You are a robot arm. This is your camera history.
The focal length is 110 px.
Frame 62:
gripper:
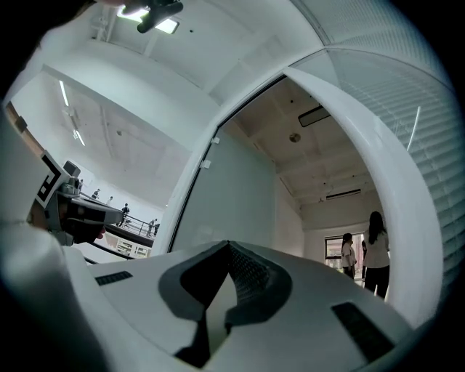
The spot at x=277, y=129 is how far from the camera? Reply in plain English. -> The camera is 2.26 m from the spot at x=277, y=129.
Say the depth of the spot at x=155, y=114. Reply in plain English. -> Roughly 1.16 m.
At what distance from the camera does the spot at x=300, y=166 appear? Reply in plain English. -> I'd say 2.80 m.
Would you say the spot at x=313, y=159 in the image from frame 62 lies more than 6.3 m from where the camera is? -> No
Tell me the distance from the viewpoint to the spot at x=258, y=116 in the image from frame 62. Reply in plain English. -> Roughly 2.10 m from the viewpoint.
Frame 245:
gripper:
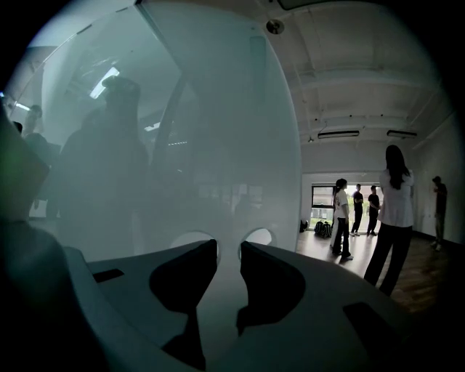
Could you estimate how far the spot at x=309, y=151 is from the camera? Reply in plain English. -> 3.34 m, roughly.
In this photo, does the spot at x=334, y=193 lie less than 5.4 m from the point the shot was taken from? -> Yes
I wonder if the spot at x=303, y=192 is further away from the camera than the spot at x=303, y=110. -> Yes
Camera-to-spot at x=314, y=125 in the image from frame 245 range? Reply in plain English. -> Roughly 2.55 m.
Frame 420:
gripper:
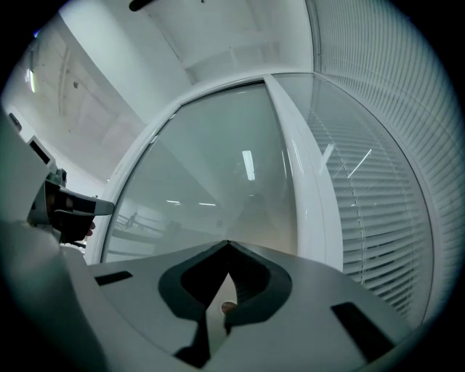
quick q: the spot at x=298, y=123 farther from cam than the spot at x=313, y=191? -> Yes
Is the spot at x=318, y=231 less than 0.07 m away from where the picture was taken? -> No
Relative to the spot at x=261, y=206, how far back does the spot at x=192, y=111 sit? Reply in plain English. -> 0.53 m.
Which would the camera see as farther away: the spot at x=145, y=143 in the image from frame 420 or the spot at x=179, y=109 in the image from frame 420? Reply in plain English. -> The spot at x=179, y=109 in the image from frame 420, I'd say.
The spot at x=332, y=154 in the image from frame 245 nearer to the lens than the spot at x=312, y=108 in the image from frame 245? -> No
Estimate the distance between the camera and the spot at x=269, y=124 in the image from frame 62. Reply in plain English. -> Approximately 2.20 m.
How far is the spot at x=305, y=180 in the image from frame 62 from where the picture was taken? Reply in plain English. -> Roughly 3.37 m.
